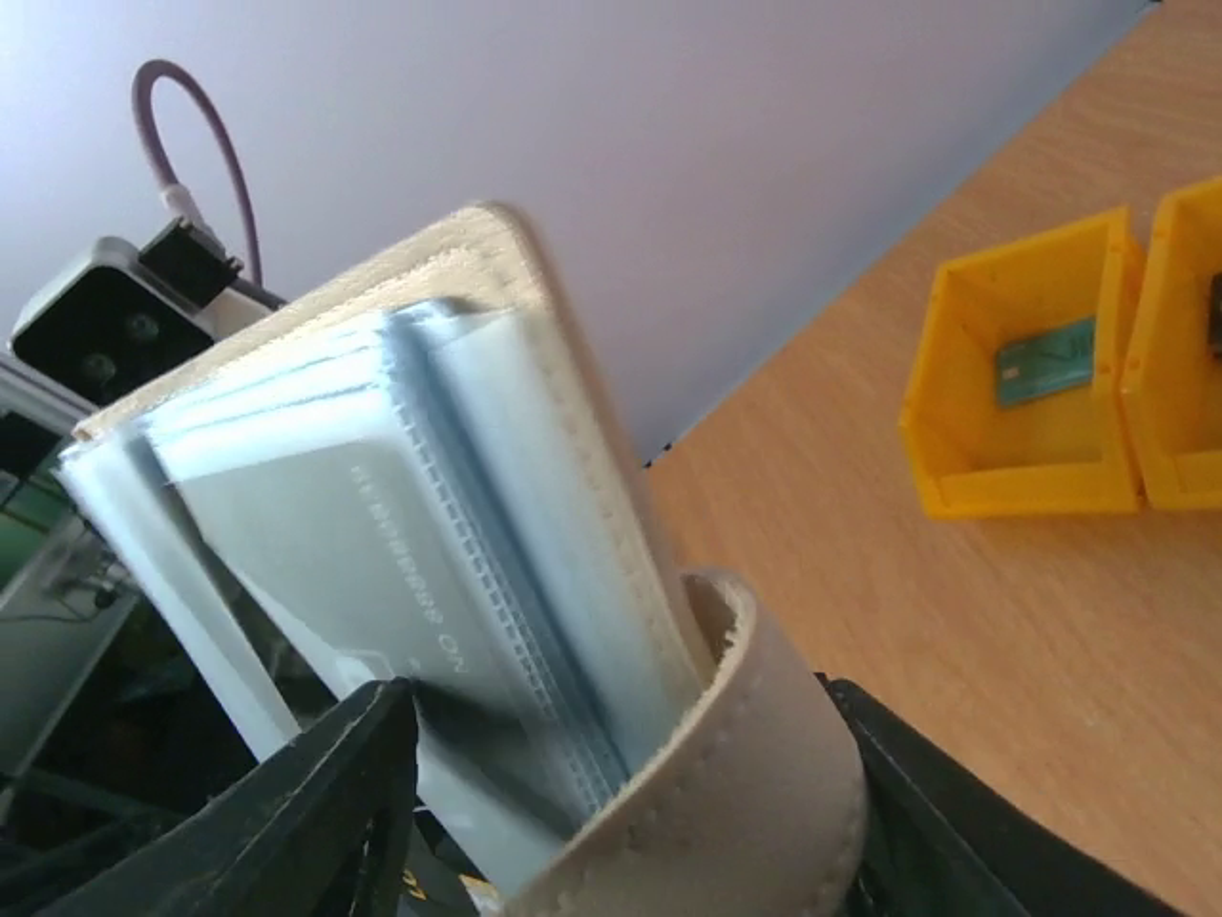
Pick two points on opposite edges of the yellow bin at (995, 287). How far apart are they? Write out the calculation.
Actual size ~ 12.1 cm
Edges: (916, 361), (1122, 364)
Size in pixels = sqrt((1122 - 916)**2 + (364 - 361)**2) = 206 px
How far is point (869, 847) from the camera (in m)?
0.077
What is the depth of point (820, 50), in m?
0.672
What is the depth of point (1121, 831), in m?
0.343
